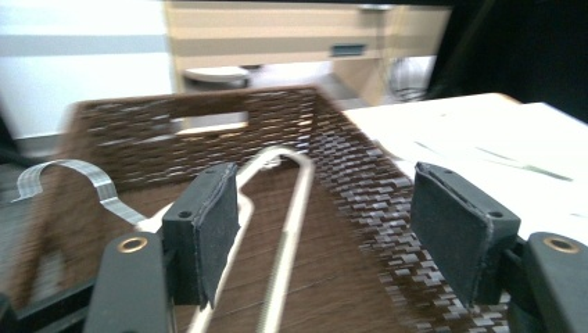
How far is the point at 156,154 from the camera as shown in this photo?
34.7 cm

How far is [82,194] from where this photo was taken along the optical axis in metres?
0.263

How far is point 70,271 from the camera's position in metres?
0.217

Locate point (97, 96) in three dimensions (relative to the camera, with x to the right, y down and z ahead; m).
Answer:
(-0.820, -0.292, 1.245)

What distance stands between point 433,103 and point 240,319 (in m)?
0.623

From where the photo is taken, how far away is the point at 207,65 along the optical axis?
140.4 centimetres

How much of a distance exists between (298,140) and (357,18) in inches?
52.91

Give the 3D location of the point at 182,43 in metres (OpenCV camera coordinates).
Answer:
(-0.487, -0.534, 1.301)

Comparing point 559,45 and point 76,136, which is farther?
point 559,45

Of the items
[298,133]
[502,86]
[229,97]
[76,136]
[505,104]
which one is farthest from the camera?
[502,86]

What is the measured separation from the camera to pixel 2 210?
3.338ft

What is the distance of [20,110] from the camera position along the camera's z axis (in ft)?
3.833

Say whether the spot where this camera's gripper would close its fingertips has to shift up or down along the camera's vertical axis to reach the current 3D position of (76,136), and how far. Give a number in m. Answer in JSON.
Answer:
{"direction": "up", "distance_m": 0.035}

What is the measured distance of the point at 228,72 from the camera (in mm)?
1855

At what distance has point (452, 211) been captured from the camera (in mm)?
82

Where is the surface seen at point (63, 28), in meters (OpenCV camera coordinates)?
(-0.826, -0.494, 1.066)

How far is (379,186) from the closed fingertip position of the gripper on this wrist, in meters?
0.185

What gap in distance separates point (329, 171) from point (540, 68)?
49.89 inches

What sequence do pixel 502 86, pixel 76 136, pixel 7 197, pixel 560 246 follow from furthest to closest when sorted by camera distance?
pixel 502 86
pixel 7 197
pixel 76 136
pixel 560 246

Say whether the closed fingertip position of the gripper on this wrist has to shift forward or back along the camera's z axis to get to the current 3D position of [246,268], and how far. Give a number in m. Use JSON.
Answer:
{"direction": "forward", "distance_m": 0.185}

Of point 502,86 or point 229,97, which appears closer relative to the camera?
point 229,97

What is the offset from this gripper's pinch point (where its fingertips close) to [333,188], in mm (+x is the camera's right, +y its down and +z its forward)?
(39, 19, 259)

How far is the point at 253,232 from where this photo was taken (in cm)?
33.1

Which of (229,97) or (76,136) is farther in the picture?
(229,97)

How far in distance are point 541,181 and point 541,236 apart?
0.512 metres

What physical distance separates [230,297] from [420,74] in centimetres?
222.1

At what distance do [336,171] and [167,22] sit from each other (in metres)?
1.171
